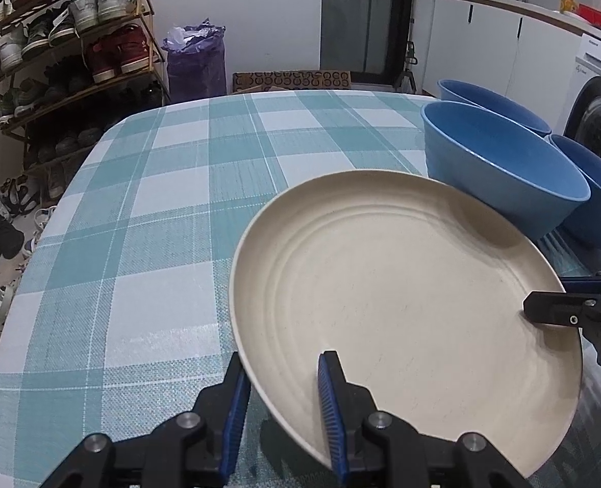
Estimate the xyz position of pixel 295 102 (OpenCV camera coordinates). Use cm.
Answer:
(-0.7, -23.3, 47.9)

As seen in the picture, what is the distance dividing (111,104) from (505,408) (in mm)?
1342

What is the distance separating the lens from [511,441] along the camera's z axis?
10.2cm

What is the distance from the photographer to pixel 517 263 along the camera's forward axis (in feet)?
0.586

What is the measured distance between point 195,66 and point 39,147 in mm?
715

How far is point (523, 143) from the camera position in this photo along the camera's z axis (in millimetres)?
261

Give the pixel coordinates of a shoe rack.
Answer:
[70,42]

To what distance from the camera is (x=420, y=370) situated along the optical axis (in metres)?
0.138

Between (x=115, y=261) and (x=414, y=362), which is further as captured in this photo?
(x=115, y=261)

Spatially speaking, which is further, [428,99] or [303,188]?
[428,99]

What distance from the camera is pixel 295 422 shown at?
10.0cm

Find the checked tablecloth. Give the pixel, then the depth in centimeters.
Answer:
[136, 297], 19.3 centimeters

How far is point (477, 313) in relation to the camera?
0.533ft

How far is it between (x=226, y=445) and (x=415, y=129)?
463 mm

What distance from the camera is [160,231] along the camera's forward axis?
0.243 metres

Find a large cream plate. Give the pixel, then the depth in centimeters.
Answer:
[406,307], 16.2 centimeters

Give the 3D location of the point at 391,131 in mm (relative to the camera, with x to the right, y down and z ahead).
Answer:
(127, -159, 409)

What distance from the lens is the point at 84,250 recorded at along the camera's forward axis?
0.739 ft

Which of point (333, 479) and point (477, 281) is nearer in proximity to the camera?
point (333, 479)

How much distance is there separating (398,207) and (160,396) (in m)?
0.192
